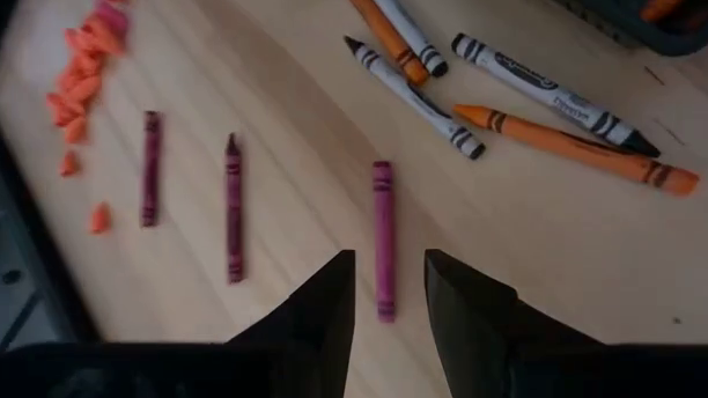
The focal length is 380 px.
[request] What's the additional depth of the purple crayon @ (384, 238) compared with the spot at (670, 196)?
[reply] roughly 5 cm
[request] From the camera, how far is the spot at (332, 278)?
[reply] roughly 8 cm
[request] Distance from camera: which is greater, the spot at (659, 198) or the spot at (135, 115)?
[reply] the spot at (135, 115)
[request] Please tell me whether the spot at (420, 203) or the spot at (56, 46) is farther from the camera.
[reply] the spot at (56, 46)
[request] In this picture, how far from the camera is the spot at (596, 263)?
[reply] roughly 15 cm
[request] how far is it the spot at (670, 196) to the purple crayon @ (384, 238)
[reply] roughly 12 cm
